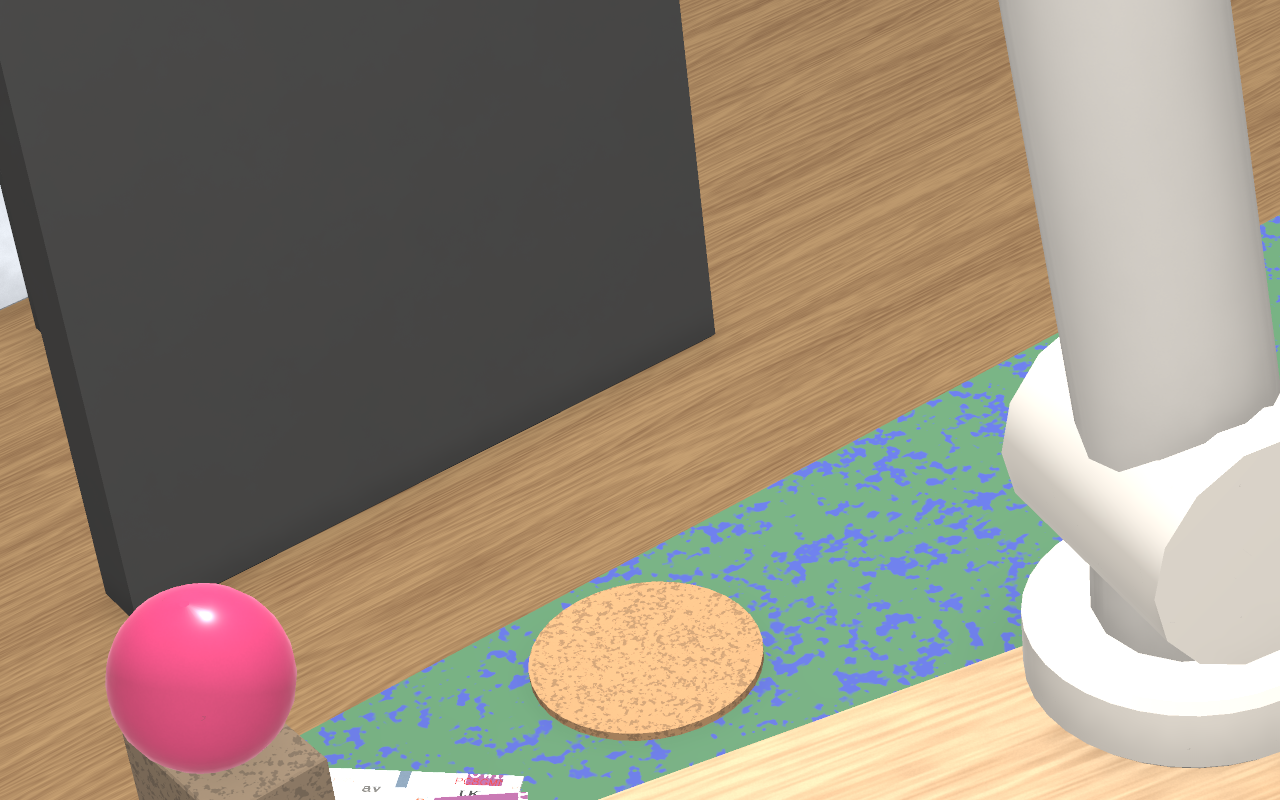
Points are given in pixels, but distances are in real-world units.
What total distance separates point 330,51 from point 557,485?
1.558 ft

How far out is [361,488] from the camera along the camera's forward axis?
117.26 inches

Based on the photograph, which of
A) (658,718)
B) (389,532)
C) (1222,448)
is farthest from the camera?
(389,532)

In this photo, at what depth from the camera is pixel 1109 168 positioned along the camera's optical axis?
1.198 metres

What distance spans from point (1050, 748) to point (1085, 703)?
0.029 m

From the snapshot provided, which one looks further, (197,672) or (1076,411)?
(1076,411)

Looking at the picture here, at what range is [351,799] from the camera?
1.318 m

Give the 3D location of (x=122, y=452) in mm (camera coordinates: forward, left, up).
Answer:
(2801, 434, -44)

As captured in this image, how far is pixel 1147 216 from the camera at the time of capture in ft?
3.970

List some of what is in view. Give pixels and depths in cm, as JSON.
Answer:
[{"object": "ball", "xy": [201, 678], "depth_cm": 114.1}]

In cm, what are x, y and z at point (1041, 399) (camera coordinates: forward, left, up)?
(134.1, -16.1, 0.0)

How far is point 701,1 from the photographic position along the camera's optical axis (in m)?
3.707

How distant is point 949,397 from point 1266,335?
0.308 m

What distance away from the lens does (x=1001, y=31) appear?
11.760 ft

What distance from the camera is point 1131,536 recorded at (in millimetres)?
1288

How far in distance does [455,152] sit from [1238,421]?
166.3 cm

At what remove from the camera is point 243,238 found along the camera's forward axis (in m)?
2.781
